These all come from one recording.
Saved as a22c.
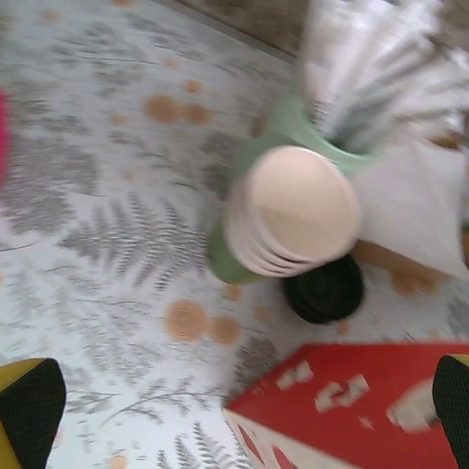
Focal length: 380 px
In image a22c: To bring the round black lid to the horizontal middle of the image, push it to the left.
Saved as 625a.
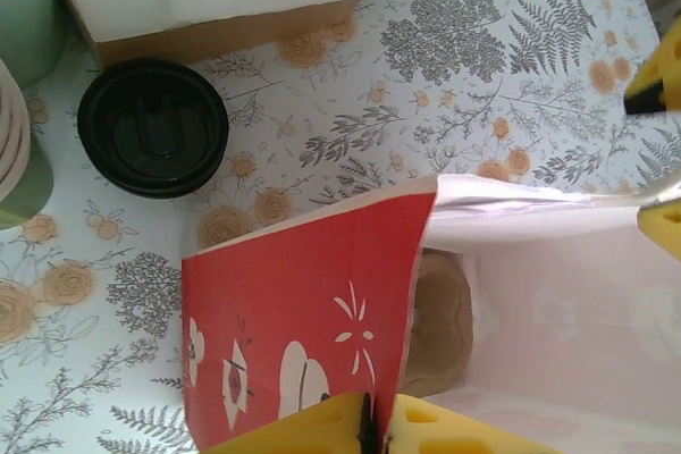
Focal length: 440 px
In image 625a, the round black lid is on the left.
